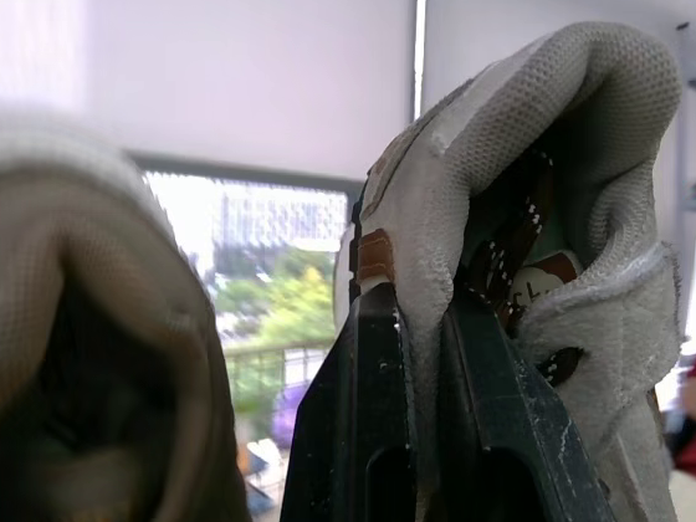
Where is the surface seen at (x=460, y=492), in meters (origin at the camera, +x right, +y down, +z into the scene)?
(0.015, 0.031, 0.065)

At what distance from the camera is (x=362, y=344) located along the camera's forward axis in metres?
0.072

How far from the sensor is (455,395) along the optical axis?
0.068 metres

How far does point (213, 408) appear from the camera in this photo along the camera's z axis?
0.388ft

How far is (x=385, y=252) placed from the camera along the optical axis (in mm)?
91

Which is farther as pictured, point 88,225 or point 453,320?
point 88,225

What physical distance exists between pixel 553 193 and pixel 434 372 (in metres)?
0.049

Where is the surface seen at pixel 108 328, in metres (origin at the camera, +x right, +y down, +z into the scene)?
(-0.052, 0.015, 0.108)

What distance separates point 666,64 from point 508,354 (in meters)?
0.055

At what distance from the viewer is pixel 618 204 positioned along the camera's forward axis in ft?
0.290

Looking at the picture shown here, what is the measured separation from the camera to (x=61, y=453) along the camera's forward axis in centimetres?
11.0

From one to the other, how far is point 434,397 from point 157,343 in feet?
0.209

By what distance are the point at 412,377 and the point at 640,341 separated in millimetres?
38

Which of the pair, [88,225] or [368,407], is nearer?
[368,407]

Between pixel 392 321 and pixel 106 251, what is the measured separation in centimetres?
6.6

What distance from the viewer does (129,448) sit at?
0.116 metres

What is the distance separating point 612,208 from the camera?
89 millimetres

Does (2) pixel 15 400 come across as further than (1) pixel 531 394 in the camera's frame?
Yes

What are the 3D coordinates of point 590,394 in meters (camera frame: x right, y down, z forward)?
(0.039, 0.021, 0.076)

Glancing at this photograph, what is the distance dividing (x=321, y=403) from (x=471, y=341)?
24 mm

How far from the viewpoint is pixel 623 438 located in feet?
0.253
